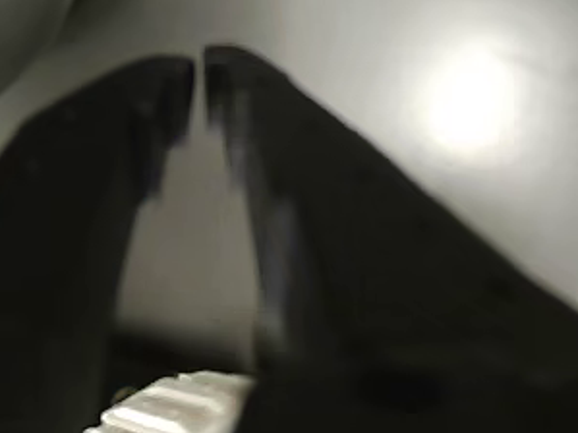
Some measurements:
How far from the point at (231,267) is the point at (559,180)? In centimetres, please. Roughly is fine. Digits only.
10
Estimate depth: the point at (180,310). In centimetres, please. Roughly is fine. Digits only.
24
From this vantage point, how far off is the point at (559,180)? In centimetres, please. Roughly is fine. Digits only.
15
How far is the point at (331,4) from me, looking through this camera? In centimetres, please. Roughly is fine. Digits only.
16
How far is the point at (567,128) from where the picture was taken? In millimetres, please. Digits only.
145
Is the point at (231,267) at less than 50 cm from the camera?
yep
